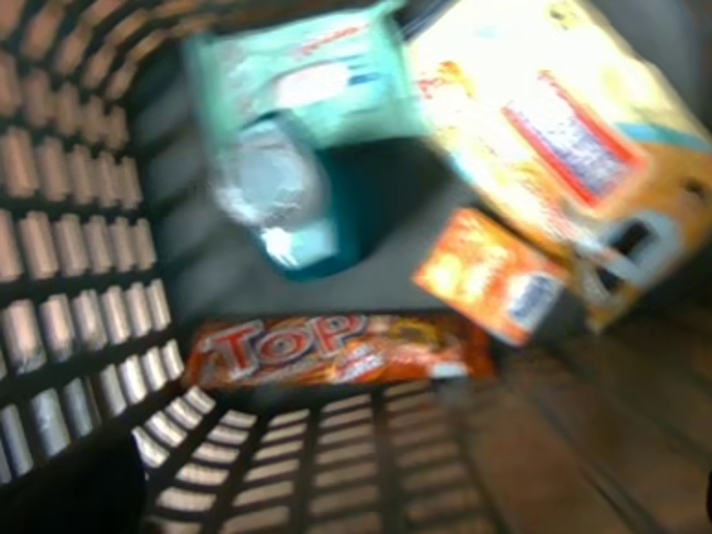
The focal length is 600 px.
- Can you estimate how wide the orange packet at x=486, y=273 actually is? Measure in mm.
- Close to 53 mm.
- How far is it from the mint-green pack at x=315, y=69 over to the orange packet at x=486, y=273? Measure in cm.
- Roughly 15.2 cm.
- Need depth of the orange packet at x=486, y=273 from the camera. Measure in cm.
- The depth is 34.8 cm.
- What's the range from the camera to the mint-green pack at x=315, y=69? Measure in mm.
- It's about 340 mm away.
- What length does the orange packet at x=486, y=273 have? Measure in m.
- Roughly 0.075 m at its longest.
